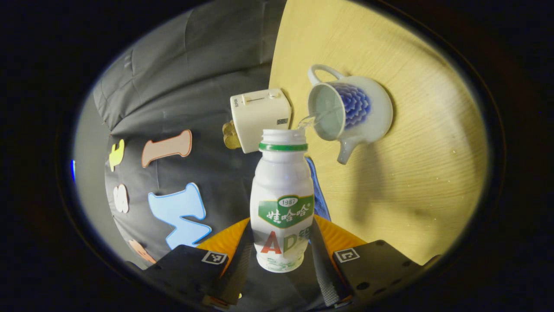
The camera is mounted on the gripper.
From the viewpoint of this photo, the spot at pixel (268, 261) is 0.105 metres away.
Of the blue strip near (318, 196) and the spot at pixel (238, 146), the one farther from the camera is the spot at pixel (238, 146).
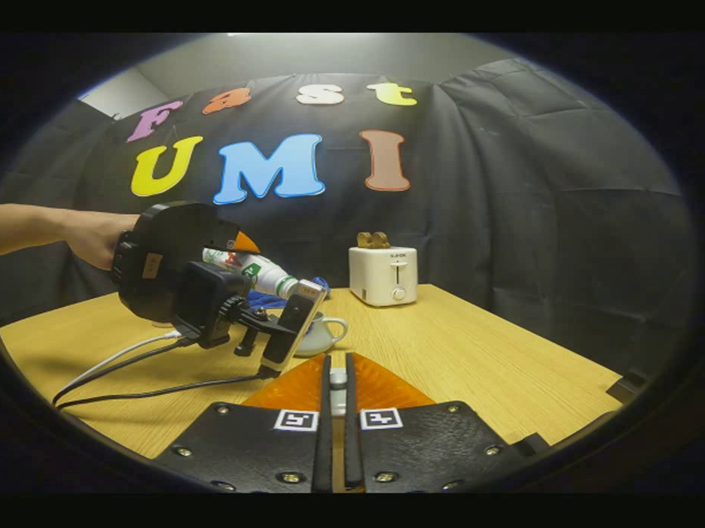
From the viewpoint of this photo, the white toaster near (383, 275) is 0.509 metres away.
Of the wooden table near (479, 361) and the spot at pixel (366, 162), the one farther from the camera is the spot at pixel (366, 162).
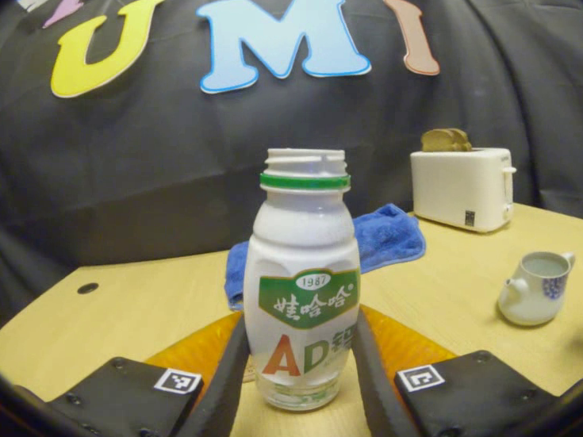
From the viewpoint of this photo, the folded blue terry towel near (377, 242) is 0.422 metres away.
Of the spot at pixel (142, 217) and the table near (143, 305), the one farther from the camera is the spot at pixel (142, 217).
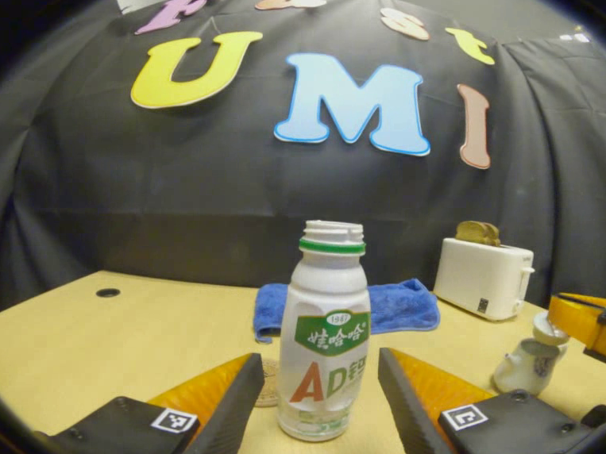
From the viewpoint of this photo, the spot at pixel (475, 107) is 0.582 metres away.
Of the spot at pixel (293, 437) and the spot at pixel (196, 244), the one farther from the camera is the spot at pixel (196, 244).
